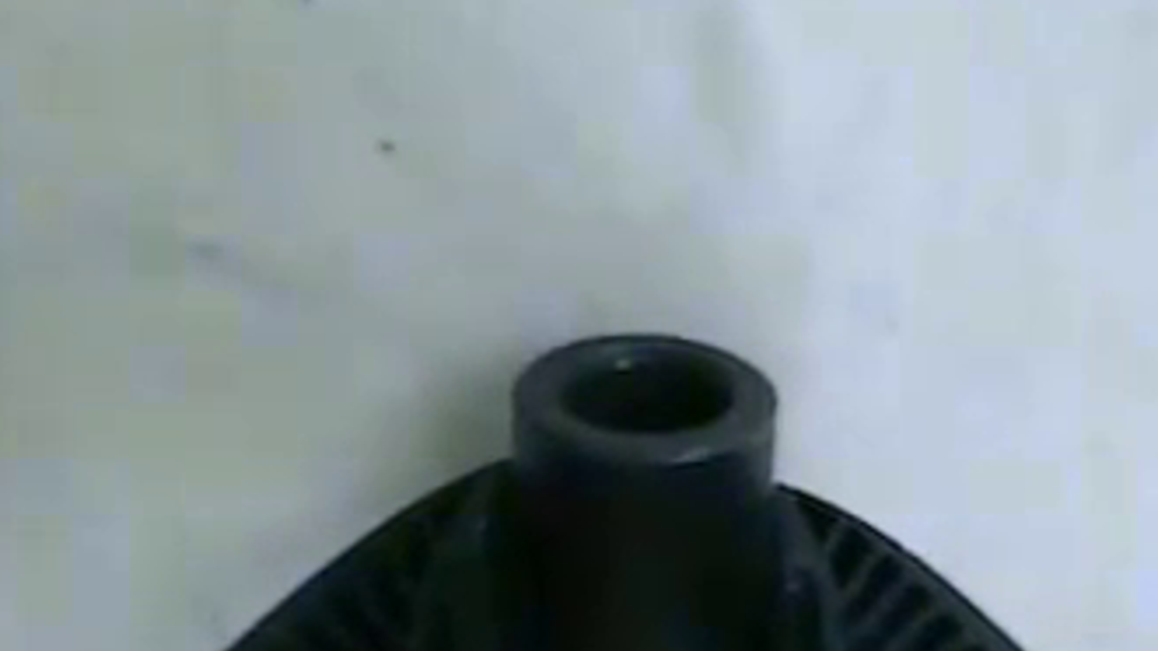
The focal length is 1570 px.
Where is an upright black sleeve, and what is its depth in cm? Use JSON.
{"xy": [645, 575], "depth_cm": 11.5}
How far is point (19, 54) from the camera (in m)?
0.118
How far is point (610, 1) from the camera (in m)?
0.118
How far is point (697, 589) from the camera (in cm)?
11.6
